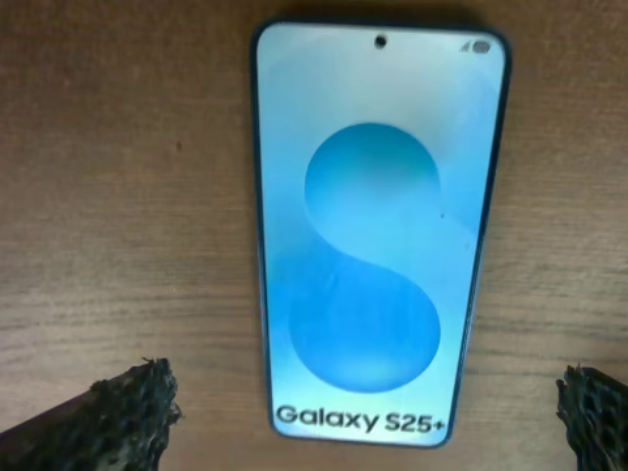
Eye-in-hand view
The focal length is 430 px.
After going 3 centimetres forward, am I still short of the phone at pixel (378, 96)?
Yes.
